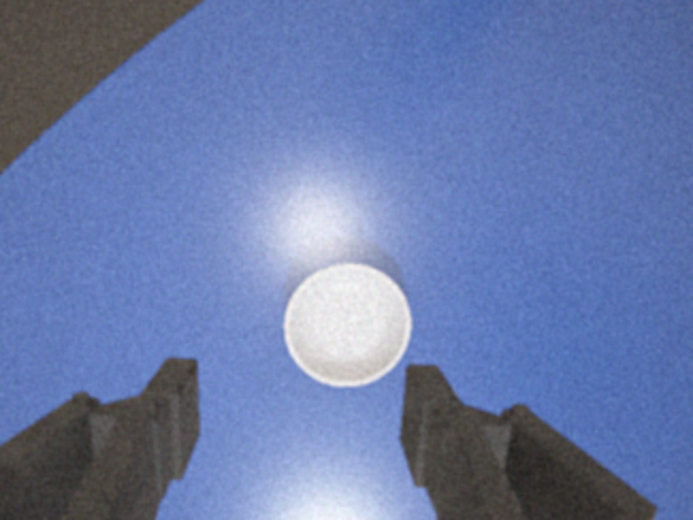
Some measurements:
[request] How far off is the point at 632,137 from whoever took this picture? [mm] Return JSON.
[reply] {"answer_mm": 450}
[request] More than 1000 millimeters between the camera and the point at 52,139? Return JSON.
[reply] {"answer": false}
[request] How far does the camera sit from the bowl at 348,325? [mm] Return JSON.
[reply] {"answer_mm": 448}
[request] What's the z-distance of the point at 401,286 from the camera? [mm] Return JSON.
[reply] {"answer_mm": 451}
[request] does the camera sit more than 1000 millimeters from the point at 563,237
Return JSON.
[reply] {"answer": false}
